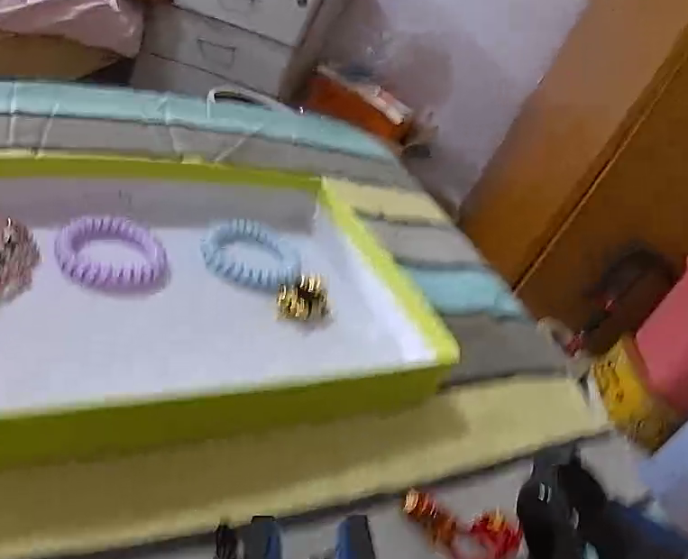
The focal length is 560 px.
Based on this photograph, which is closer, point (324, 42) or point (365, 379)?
point (365, 379)

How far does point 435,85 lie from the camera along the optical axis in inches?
64.87

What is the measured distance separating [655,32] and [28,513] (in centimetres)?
114.7

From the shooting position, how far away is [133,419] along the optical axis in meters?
0.160

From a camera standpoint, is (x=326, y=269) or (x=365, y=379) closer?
(x=365, y=379)

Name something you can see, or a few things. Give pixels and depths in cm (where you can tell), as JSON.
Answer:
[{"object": "shallow lime-green cardboard tray", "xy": [103, 428], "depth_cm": 15.6}, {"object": "blue spiral hair tie", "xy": [251, 253]}, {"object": "purple spiral hair tie", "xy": [110, 250]}]

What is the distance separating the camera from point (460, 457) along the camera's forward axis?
0.247 meters

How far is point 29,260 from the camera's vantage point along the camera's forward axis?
0.222 metres

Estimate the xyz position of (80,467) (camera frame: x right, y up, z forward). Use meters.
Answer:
(-0.088, -0.060, 0.162)

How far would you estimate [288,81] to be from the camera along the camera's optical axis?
51.37 inches

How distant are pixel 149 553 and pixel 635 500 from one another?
27.9 centimetres

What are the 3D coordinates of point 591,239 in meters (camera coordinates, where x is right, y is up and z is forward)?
(0.460, 0.091, 0.969)

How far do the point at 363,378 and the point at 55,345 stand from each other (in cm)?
12.2

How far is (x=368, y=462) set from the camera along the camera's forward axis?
22.0 cm

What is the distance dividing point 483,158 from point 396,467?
5.422ft

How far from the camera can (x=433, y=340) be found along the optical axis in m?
0.263

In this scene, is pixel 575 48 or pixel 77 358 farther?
pixel 575 48

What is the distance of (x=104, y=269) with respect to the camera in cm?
22.7
